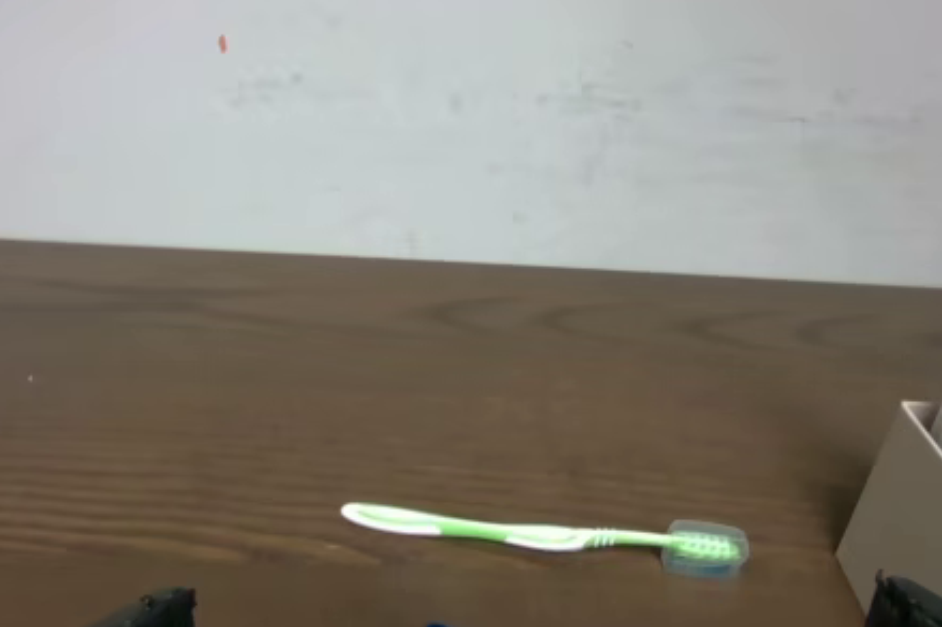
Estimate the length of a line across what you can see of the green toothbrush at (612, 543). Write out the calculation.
Actual span ≈ 17.6 cm
Edge pixels: (375, 530), (748, 551)
Apparent span = √((748 - 375)² + (551 - 530)²) = 374 px
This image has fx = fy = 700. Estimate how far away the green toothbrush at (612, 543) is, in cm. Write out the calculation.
Depth = focal length · actual span / apparent span = 700 · 17.6 / 374 = 32.9 cm
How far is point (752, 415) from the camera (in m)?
0.45
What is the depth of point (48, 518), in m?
0.33
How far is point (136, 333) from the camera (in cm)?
47.8
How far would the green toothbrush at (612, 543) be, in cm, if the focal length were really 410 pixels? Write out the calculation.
Depth = focal length · actual span / apparent span = 410 · 17.6 / 374 = 19.3 cm
